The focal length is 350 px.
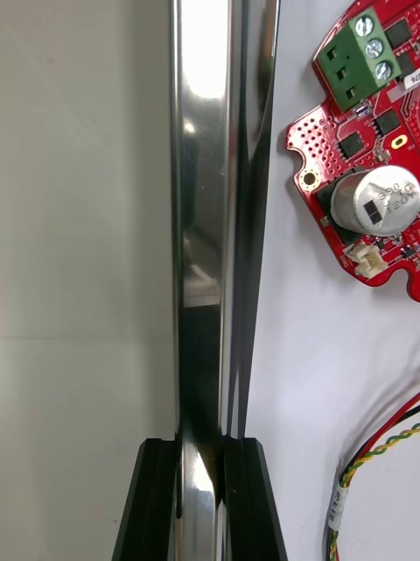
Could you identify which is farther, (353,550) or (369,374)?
(353,550)

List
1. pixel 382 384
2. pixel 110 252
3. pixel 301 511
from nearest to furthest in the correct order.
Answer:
pixel 110 252
pixel 382 384
pixel 301 511

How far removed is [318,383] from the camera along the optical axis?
0.14m

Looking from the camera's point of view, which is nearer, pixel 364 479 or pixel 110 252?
pixel 110 252

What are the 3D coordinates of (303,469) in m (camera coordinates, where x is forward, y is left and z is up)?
(0.155, -0.045, -0.085)

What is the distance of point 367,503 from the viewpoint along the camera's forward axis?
0.16 meters

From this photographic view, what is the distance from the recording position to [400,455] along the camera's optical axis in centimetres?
15.4

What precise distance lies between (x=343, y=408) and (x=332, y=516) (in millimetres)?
64

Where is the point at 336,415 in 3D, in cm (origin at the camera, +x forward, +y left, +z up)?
(14.6, -5.7, -5.7)

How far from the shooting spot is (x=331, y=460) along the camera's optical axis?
15.4cm

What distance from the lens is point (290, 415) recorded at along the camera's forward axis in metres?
0.14

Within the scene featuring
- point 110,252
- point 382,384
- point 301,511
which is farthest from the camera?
point 301,511

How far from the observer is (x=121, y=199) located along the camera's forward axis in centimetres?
11.6

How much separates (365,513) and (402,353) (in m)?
0.09

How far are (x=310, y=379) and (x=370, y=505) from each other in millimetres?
82

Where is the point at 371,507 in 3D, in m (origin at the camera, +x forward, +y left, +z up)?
(0.165, -0.082, -0.110)

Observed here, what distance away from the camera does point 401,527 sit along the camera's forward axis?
171 mm

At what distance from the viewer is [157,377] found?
0.450 feet

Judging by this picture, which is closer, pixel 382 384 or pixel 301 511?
pixel 382 384

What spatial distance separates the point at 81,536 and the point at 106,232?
14.9 cm

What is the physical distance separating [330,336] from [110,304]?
0.08 m

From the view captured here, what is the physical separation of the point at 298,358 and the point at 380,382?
0.124ft

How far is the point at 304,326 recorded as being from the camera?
131 mm
